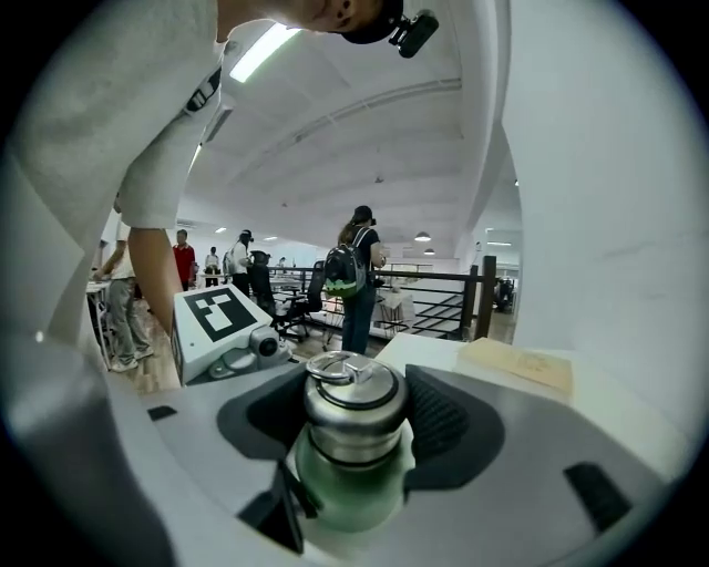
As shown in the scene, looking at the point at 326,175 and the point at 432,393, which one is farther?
the point at 326,175

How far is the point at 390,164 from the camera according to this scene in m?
3.500

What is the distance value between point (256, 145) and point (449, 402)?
4314mm

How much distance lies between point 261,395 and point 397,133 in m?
3.922

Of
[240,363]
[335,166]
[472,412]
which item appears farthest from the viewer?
[335,166]

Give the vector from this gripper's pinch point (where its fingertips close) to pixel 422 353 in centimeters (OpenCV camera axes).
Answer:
(17.3, 13.0, 28.6)

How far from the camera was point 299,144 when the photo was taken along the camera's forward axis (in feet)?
9.148

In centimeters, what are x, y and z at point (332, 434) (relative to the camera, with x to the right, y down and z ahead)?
(-1.3, 7.8, 6.7)

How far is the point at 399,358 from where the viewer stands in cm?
37.0

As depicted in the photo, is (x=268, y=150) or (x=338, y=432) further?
(x=268, y=150)

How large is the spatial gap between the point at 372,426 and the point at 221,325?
0.431ft

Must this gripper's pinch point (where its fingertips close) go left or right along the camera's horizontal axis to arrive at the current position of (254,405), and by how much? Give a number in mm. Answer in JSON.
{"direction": "left", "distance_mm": 37}

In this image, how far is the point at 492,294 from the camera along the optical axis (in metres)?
1.773

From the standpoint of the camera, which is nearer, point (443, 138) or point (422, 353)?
point (422, 353)

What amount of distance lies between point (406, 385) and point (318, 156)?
14.503 ft

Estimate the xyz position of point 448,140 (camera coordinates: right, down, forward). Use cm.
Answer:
(179.0, -282.0, 245.8)

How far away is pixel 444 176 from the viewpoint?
360.8cm

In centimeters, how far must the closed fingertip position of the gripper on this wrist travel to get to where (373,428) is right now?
4.6

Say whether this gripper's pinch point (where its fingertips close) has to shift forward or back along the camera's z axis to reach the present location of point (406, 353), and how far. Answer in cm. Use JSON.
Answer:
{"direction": "forward", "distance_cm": 28.8}

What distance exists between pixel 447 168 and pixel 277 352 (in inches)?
189.20

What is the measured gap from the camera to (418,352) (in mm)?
398

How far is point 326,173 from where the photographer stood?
3.879 metres

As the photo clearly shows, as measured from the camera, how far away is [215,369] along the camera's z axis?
94 mm

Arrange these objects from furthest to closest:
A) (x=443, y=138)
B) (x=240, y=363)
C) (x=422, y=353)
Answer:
(x=443, y=138), (x=422, y=353), (x=240, y=363)

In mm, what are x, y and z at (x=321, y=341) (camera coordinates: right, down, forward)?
(-540, 898, 2418)

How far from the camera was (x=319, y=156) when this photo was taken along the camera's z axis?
3.248m

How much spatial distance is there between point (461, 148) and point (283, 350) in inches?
172.22
